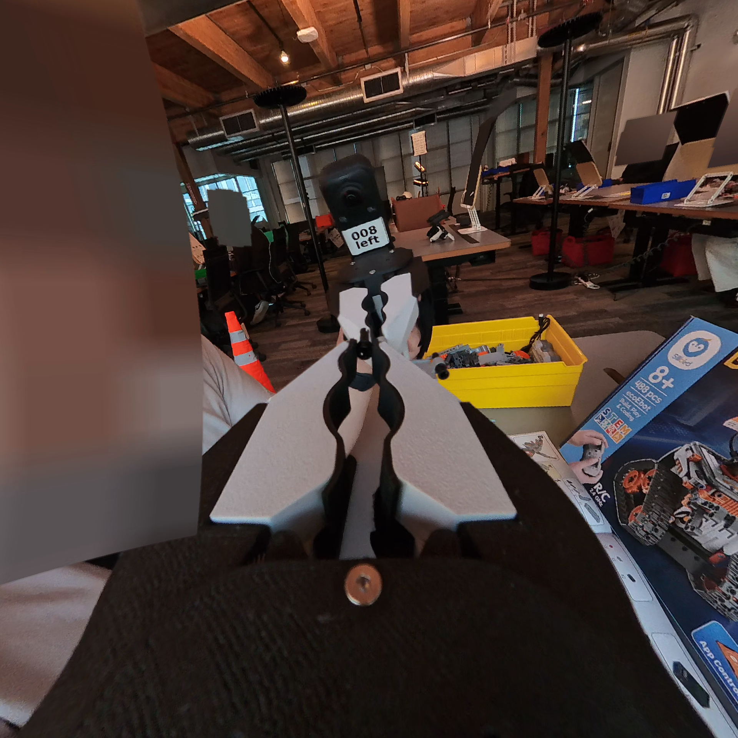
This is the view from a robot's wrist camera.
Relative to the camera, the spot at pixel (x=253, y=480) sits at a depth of 7.2cm.
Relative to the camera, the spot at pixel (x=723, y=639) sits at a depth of 23.7cm.
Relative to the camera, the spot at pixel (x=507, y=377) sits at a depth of 55.4cm.
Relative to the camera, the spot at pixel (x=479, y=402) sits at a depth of 60.0cm.
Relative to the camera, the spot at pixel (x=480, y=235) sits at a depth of 189.8cm.
